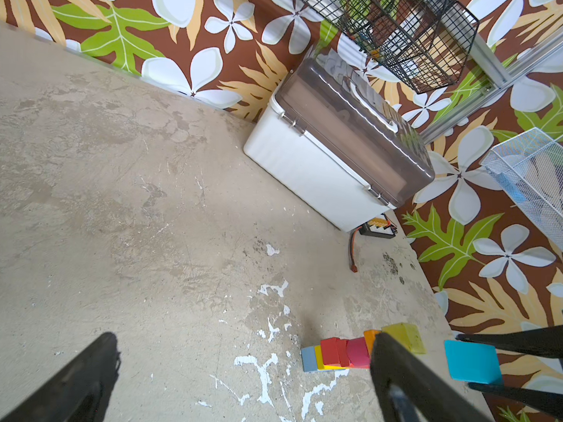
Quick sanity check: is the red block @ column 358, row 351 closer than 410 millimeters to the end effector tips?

yes

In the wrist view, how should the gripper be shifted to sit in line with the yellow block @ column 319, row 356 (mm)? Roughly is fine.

109 millimeters right, then 260 millimeters down

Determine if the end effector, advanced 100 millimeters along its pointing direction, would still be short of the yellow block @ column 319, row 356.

yes

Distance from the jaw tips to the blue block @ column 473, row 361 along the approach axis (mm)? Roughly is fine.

roughly 81 millimeters

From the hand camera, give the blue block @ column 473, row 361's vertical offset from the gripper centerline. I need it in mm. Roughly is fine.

132 millimeters down

